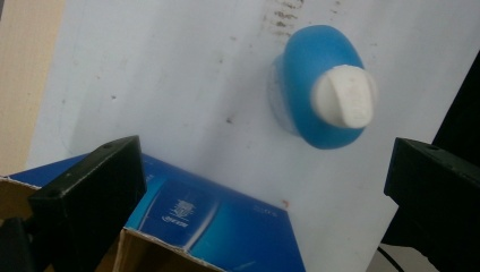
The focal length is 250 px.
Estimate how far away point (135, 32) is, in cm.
30.9
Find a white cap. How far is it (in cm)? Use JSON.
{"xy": [344, 92], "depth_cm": 12.2}
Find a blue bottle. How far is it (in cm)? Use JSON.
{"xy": [322, 88], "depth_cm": 13.0}
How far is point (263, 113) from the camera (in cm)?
31.8
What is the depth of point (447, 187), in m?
0.067
